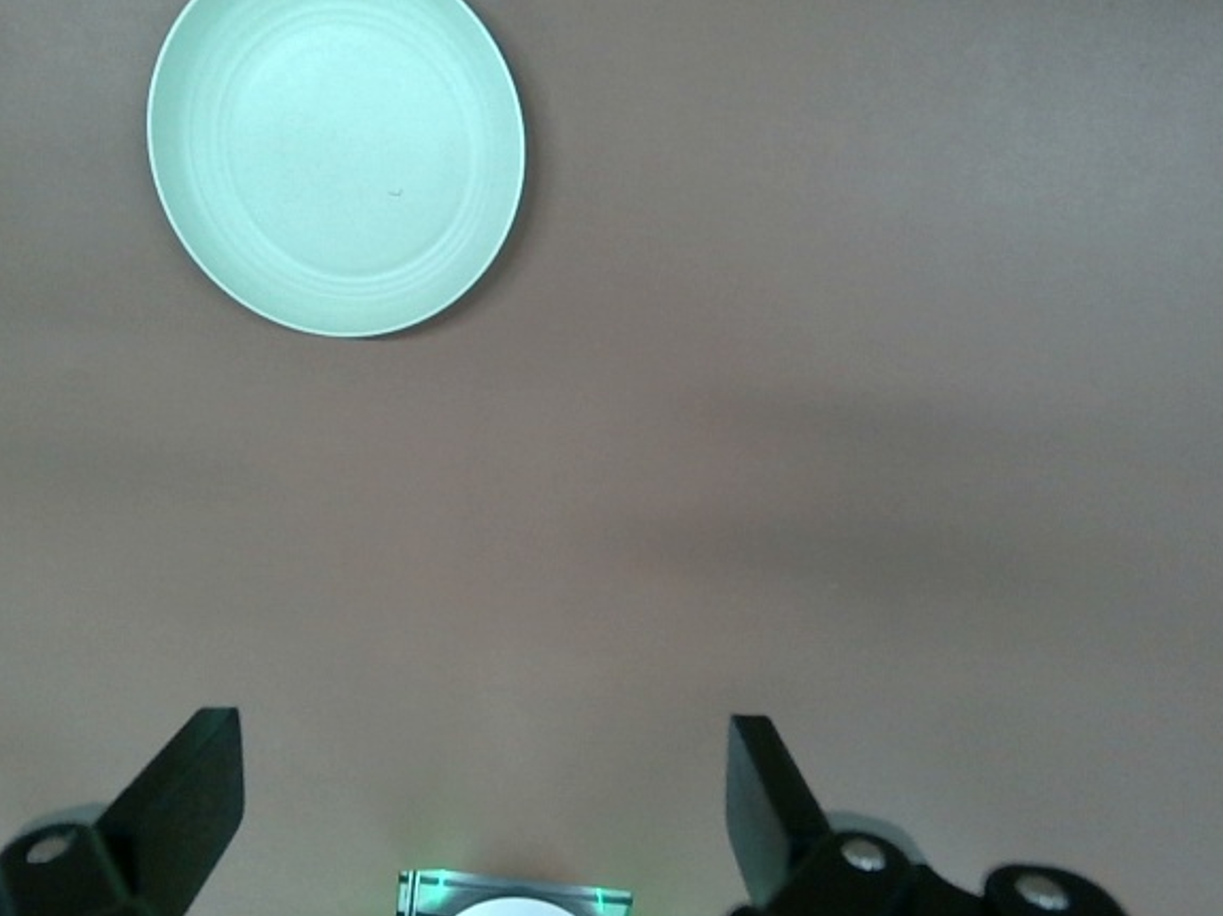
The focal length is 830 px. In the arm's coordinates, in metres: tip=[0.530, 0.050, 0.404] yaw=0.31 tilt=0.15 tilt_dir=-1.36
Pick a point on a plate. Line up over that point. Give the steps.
Plate: pixel (339, 143)
Going straight down, the gripper lands at: (532, 359)
Offset right in the picture: about -0.116 m
Offset up in the picture: about 0.137 m
Picture right, in the arm's axes = (cos(yaw), sin(yaw)) = (cos(0.31), sin(0.31)) = (0.952, 0.305)
Picture up, in the arm's axes = (-sin(yaw), cos(yaw)) = (-0.305, 0.952)
Move = offset right * picture right + offset up * picture up = -0.116 * (0.952, 0.305) + 0.137 * (-0.305, 0.952) = (-0.152, 0.095) m
New position = tip + move = (0.530, 0.050) + (-0.152, 0.095) = (0.378, 0.145) m
Distance to move = sqrt((-0.152)^2 + 0.095^2) = 0.179 m
Lined up to begin with (within 0.02 m)? 0.179 >= 0.02, so no
